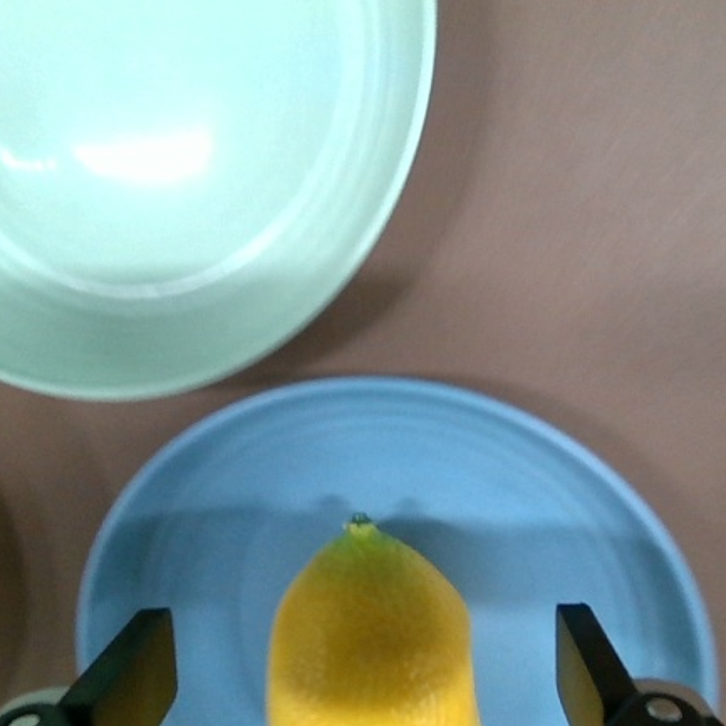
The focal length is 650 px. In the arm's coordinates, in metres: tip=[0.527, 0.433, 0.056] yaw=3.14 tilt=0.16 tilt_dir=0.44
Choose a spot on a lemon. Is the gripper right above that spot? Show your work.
Lemon: pixel (369, 659)
Where the gripper would land: (370, 605)
Gap right in the image ≈ 0.001 m
Gap up in the image ≈ -0.009 m
Image right, in the arm's axes = (cos(yaw), sin(yaw)) = (cos(3.14), sin(3.14)) = (-1.000, 0.002)
Image up, in the arm's axes = (-sin(yaw), cos(yaw)) = (-0.002, -1.000)
Move = gap right * image right + gap up * image up = 0.001 * (-1.000, 0.002) + (-0.009) * (-0.002, -1.000) = (-0.001, 0.009) m
New position = tip + move = (0.527, 0.433) + (-0.001, 0.009) = (0.526, 0.442) m
Distance to move = sqrt((-0.001)^2 + 0.009^2) = 0.009 m
Lined up (within 0.02 m)? 0.009 < 0.02, so yes
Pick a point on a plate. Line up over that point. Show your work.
Plate: pixel (530, 525)
Where the gripper would land: (370, 605)
Gap right in the image ≈ 0.043 m
Gap up in the image ≈ 0.008 m
Image right, in the arm's axes = (cos(yaw), sin(yaw)) = (cos(3.14), sin(3.14)) = (-1.000, 0.002)
Image up, in the arm's axes = (-sin(yaw), cos(yaw)) = (-0.002, -1.000)
Move = gap right * image right + gap up * image up = 0.043 * (-1.000, 0.002) + 0.008 * (-0.002, -1.000) = (-0.043, -0.008) m
New position = tip + move = (0.527, 0.433) + (-0.043, -0.008) = (0.484, 0.425) m
Distance to move = sqrt((-0.043)^2 + (-0.008)^2) = 0.044 m
Lined up already (within 0.02 m)? 0.044 >= 0.02, so no
